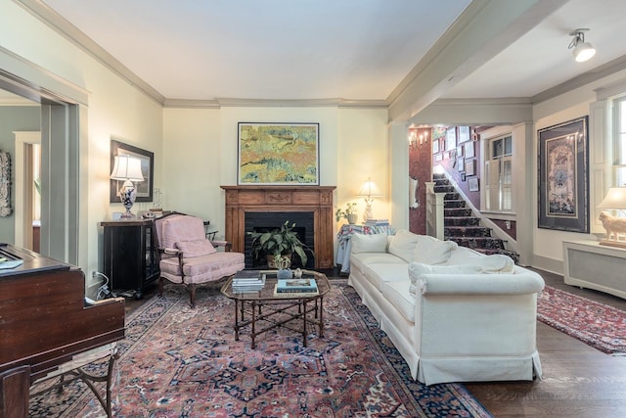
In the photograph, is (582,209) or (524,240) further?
(524,240)

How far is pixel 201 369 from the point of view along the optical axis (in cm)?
215

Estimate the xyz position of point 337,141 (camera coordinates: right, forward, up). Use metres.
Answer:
(0.43, 5.41, 1.17)

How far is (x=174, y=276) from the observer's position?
3.62 meters

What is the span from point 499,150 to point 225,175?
220 inches

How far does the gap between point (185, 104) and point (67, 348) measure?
4.86 m

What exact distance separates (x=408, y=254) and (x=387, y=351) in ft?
4.79

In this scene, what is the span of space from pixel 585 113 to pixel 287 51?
13.8 feet

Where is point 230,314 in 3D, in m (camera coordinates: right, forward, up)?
(-0.85, 3.20, -1.08)

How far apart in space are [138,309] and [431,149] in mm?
6121

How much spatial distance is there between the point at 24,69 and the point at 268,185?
319 centimetres

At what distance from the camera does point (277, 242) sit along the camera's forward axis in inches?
148

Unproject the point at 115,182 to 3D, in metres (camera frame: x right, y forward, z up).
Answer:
(-2.53, 4.02, 0.34)

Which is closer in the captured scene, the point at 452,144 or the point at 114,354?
the point at 114,354

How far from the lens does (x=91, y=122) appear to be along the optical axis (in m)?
3.52

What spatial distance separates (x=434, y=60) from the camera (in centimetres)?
364

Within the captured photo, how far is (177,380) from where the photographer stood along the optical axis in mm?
2014

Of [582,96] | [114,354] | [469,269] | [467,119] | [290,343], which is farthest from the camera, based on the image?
[467,119]

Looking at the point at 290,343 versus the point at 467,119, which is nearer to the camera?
the point at 290,343

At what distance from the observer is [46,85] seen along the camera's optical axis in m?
2.86

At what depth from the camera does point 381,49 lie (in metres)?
3.57

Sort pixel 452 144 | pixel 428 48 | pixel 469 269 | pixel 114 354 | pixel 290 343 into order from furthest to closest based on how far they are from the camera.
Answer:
pixel 452 144
pixel 428 48
pixel 290 343
pixel 469 269
pixel 114 354

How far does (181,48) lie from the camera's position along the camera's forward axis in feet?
11.6
